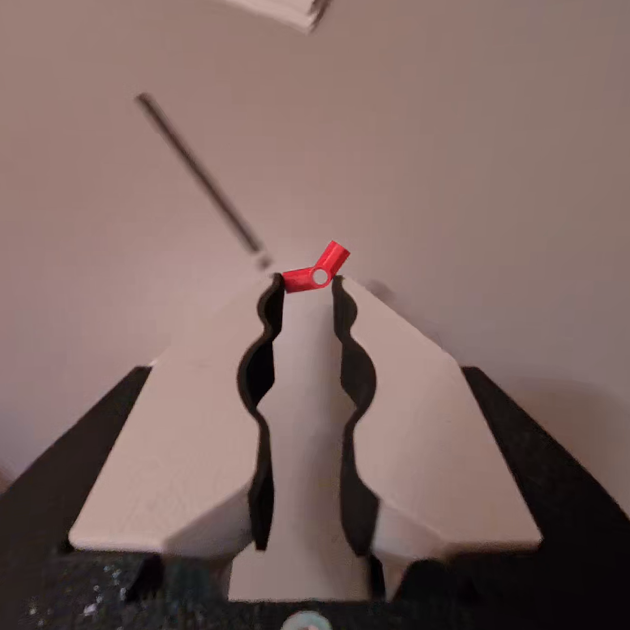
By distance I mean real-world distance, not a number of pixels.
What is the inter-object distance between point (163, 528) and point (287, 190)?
0.168 metres

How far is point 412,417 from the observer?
8.4 centimetres

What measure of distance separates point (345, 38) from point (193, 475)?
0.682 feet

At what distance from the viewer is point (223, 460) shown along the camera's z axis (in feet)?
0.245

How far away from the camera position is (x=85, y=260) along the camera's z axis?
8.49 inches

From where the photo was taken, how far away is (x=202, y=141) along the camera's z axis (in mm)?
215

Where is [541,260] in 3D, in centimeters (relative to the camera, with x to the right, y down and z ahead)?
(9.4, -2.3, 19.1)

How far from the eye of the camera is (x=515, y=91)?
0.654 feet

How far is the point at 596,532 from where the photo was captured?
0.213 ft

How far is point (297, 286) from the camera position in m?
0.148

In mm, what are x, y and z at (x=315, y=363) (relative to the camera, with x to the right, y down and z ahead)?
(0, 21, 198)

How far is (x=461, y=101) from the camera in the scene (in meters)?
0.202

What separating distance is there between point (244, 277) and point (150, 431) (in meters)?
0.131

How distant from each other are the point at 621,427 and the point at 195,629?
7.42 inches

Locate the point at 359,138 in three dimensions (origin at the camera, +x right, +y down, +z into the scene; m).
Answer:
(0.019, -0.079, 0.206)

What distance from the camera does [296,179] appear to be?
0.207 meters
